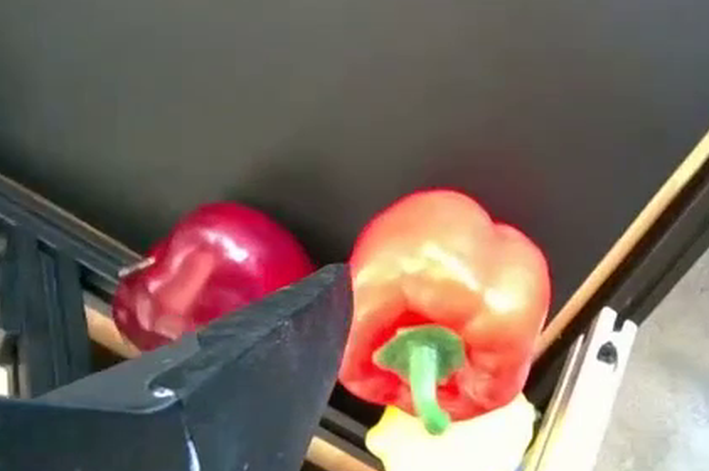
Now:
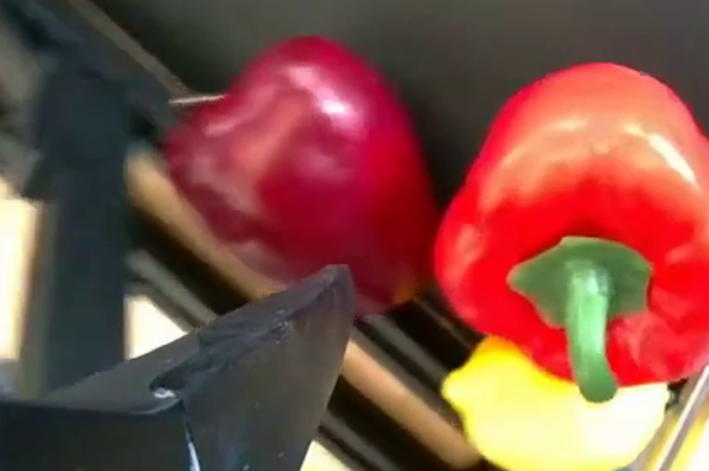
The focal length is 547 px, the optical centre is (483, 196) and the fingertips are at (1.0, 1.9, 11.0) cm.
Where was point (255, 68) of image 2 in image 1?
[176, 236]
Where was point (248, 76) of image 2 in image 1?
[172, 243]
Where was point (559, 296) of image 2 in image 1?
[407, 368]
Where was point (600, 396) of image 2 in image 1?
[437, 430]
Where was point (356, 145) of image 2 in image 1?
[256, 281]
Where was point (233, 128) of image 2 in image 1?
[163, 286]
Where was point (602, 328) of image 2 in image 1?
[433, 384]
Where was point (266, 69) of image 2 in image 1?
[185, 235]
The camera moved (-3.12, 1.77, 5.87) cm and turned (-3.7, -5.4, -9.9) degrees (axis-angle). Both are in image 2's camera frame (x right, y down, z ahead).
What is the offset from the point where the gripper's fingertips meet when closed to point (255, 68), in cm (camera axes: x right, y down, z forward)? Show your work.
In image 1: (176, 236)
Lens distortion: small
Corrected for the turn = (176, 236) rotated by (3.7, 5.4, 9.9) degrees = (241, 153)
Shift in y = 153 - 68 = 85 px
Pixels from centre = 153 - 196 = -43 px
Depth = (focal length · move down - pixels from centre · move ahead) / shift = (547 · 1.77 - (-43) · 5.87) / 85 = (968.19 - (-252.41)) / 85 = 1220.6 / 85 = 14.4 cm
Right of the camera = (x - centre x) · depth / focal length = (255 - 483) · 14.4 / 547 = -6.0 cm
Down from the camera = (y - centre y) · depth / focal length = (68 - 196) · 14.4 / 547 = -3.4 cm
Offset = (right, down, depth) - fingertips = (-6.0, -3.4, 14.4) - (1.0, 1.9, 11.0) = (-7.0, -5.3, 3.4) cm
Between the fingers? no
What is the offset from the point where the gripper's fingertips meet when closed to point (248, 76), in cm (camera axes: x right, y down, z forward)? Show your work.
In image 1: (172, 243)
Lens distortion: small
Corrected for the turn = (172, 243) rotated by (3.7, 5.4, 9.9) degrees = (237, 159)
Shift in y = 159 - 76 = 83 px
Pixels from centre = 159 - 196 = -37 px
Depth = (focal length · move down - pixels from centre · move ahead) / shift = (547 · 1.77 - (-37) · 5.87) / 83 = (968.19 - (-217.19)) / 83 = 1185.38 / 83 = 14.3 cm
Right of the camera = (x - centre x) · depth / focal length = (248 - 483) · 14.3 / 547 = -6.1 cm
Down from the camera = (y - centre y) · depth / focal length = (76 - 196) · 14.3 / 547 = -3.1 cm
Offset = (right, down, depth) - fingertips = (-6.1, -3.1, 14.3) - (1.0, 1.9, 11.0) = (-7.1, -5.0, 3.3) cm
Between the fingers? no
